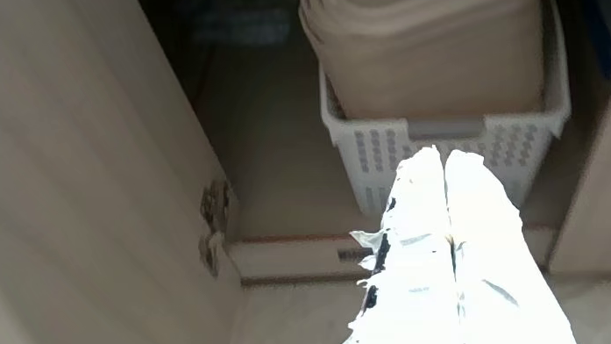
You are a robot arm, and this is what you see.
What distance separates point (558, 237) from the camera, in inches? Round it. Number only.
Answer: 25
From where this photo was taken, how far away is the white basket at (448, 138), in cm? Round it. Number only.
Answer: 59
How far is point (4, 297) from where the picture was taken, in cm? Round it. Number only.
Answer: 37
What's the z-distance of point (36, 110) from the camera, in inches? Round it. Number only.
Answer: 16
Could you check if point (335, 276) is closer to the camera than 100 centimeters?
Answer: Yes.
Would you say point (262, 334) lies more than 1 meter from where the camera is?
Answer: No.
